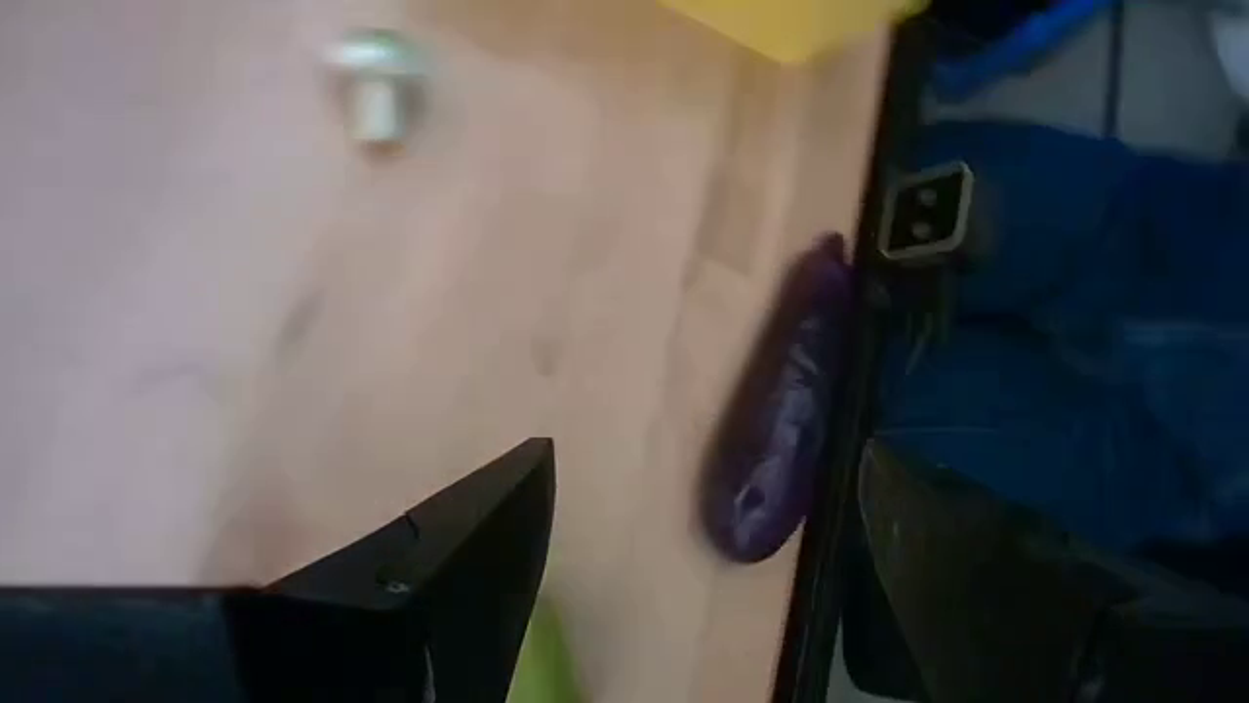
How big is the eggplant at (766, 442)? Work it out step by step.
Real size ≈ 16.1 cm
Edge pixels: (738, 560), (817, 238)
Apparent size = √((817 − 738)² + (560 − 238)²) = 332 px
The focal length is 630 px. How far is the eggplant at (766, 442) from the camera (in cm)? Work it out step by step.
Depth = focal length × real size ÷ apparent size = 630 × 16.1 ÷ 332 = 30.6 cm
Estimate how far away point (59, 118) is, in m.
0.187
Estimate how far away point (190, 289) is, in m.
0.199
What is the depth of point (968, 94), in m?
0.367
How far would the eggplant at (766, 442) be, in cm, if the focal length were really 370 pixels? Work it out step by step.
Depth = focal length × real size ÷ apparent size = 370 × 16.1 ÷ 332 = 17.9 cm
